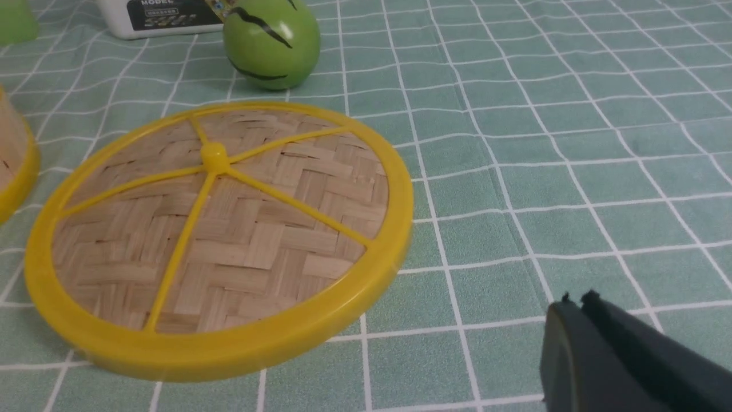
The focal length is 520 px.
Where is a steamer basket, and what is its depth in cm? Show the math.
Position in the image: (219, 241)
Opposite edges: (27, 284), (411, 199)
Apparent span = sqrt((411 - 27)^2 + (284 - 199)^2) = 393 px
Actual span: about 20.7 cm
Distance from the camera = focal length * actual span / apparent span = 520 * 20.7 / 393 = 27.4 cm
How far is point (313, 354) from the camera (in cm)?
25.1
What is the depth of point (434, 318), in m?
0.263
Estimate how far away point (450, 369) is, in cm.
24.2
